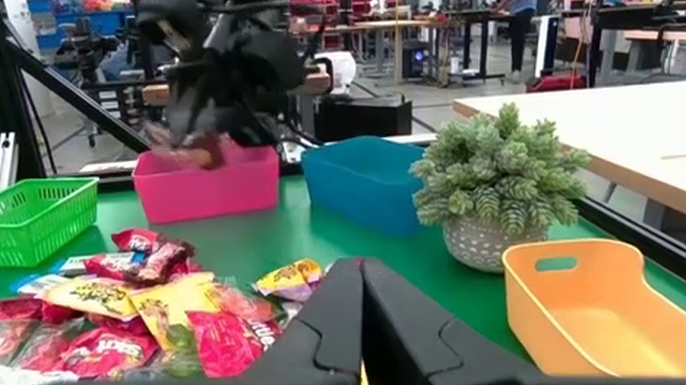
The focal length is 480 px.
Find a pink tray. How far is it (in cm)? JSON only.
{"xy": [208, 177], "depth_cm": 61.5}
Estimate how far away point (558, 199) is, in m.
0.404
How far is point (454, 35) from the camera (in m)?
4.271
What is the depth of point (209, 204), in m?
0.634
